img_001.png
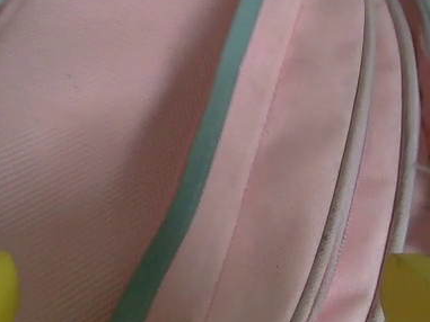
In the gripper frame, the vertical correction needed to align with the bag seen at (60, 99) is 7mm up.
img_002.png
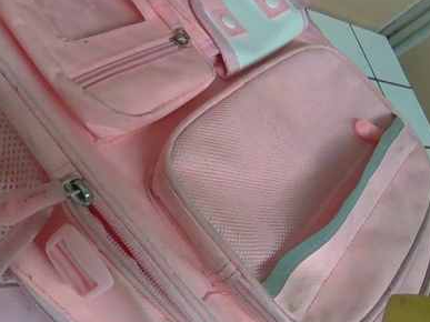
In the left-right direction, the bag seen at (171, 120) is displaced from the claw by 5mm right.
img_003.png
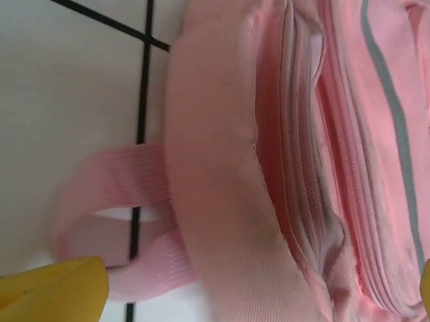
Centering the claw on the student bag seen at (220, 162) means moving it 15mm left and 21mm up.
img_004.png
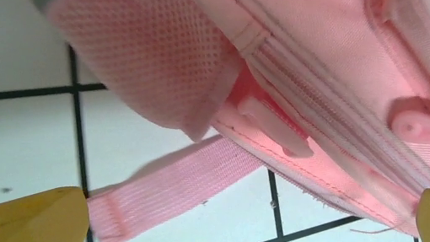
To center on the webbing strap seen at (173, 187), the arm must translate left.
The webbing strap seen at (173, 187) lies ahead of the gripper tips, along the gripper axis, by 64mm.
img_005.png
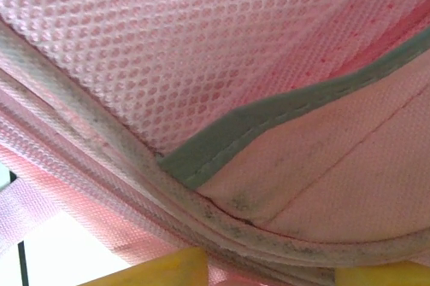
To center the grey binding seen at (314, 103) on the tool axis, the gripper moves 9mm right and 46mm up.
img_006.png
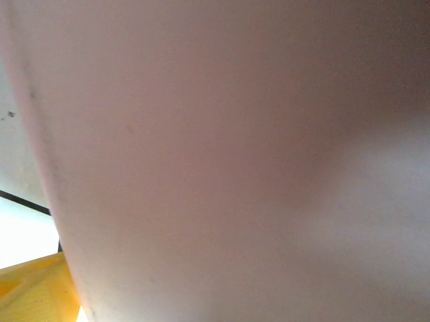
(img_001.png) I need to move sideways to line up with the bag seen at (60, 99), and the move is 48mm left.
